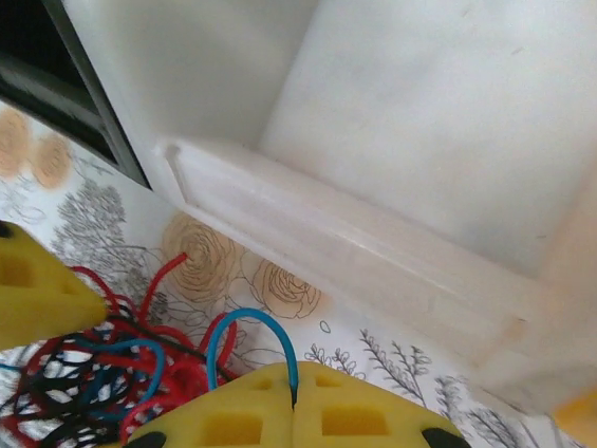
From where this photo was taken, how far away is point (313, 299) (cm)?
The distance from the camera to point (313, 299) comes out to 14.3 centimeters.
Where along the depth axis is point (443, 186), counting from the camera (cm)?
Relative to the camera, point (443, 186) sits at a depth of 12.5 centimeters.
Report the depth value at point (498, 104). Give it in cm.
The photo places point (498, 104) at a depth of 12.0 centimeters.
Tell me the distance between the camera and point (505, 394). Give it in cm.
In camera coordinates, point (505, 394) has a depth of 8.6 centimeters.
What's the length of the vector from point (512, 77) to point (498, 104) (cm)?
The vector from point (512, 77) to point (498, 104) has a length of 0.8 centimeters.
